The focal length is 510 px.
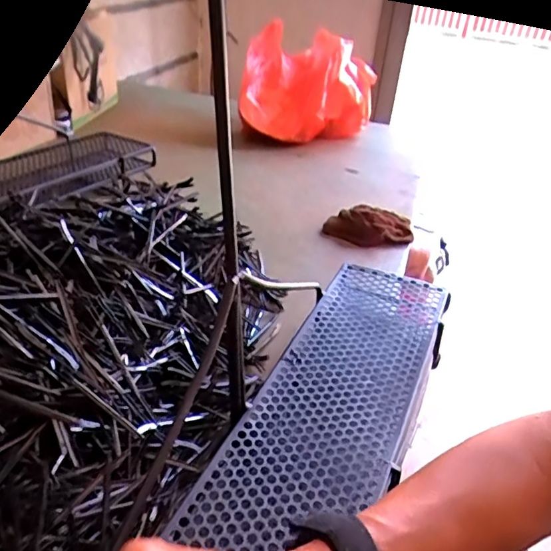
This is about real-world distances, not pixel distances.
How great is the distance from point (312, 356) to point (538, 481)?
28.4 cm

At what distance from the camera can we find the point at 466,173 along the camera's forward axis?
0.873 m

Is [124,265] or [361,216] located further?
[361,216]

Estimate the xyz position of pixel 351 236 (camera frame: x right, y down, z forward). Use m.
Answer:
(0.129, -0.066, 0.872)

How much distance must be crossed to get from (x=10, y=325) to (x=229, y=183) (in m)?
0.221

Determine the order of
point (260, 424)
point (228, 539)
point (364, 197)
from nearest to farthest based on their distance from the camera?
point (228, 539), point (260, 424), point (364, 197)

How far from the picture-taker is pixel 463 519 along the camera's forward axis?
284 mm

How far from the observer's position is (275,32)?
47.17 inches

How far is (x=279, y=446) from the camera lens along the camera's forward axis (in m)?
0.457

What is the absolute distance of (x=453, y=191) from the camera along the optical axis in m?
0.964

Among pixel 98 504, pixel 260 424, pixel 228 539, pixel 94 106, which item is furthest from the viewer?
pixel 94 106

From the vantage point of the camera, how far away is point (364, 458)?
1.457 ft

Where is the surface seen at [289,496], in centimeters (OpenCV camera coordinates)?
(1.1, 18.0, 41.8)

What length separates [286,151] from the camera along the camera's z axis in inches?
45.17

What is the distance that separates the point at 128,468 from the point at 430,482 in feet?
0.965

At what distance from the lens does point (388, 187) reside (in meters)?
1.060

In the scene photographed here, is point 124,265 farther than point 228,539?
Yes

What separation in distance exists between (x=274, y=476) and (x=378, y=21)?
147.1 cm

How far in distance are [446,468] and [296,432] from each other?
0.187 metres

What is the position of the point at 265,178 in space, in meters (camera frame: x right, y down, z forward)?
(-0.020, -0.199, 1.045)

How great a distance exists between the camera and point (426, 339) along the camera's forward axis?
1.904 feet

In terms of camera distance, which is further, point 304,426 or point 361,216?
point 361,216

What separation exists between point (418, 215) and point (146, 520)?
2.903ft
